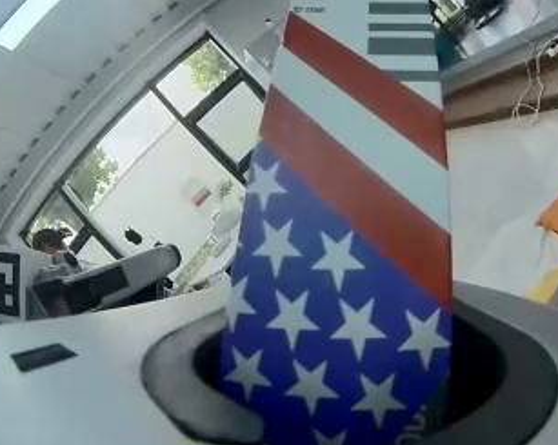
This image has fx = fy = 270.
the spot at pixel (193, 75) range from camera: 317.3 centimeters
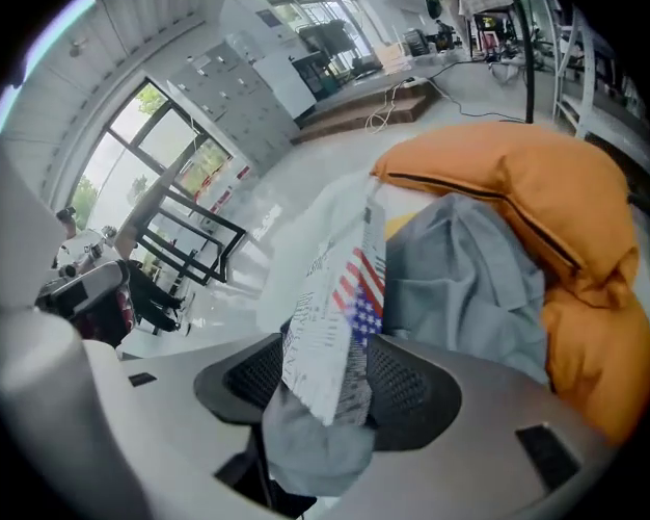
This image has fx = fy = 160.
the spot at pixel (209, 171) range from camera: 209.9 centimeters
